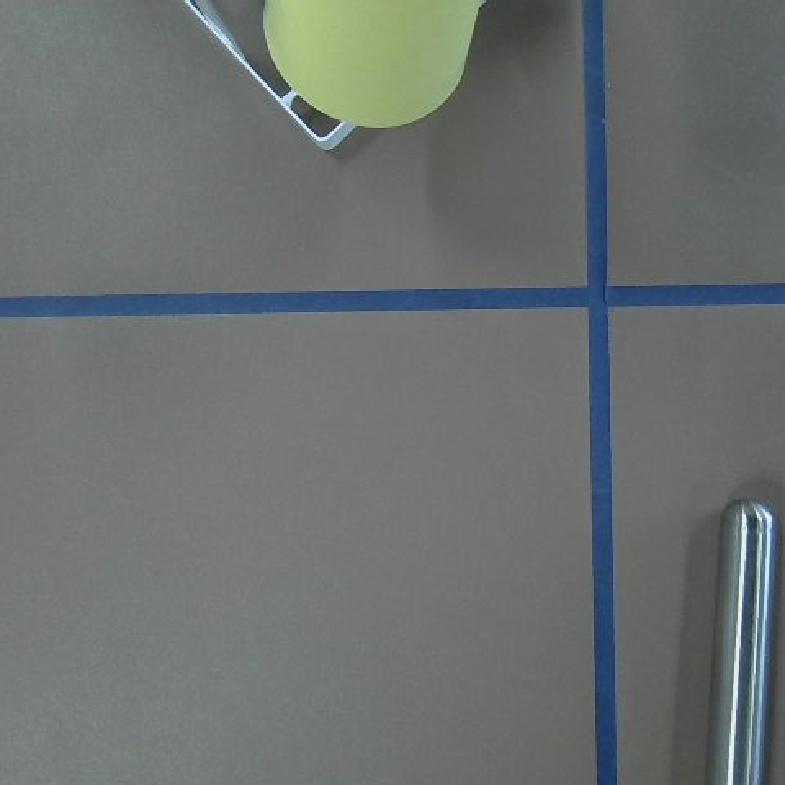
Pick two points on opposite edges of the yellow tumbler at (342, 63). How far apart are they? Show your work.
Physical size ≈ 6.7 cm
Endpoints: (275, 63), (463, 63)
Size in pixels = 463 - 275 = 188 px
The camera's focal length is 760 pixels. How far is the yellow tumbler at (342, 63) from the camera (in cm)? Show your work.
Depth = focal length * physical size / size in pixels = 760 * 6.7 / 188 = 27.1 cm
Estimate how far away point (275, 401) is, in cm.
36.1
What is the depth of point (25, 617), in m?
0.361
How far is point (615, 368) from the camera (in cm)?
36.3
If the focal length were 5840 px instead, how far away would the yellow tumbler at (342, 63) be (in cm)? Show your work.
Depth = focal length * physical size / size in pixels = 5840 * 6.7 / 188 = 208.1 cm
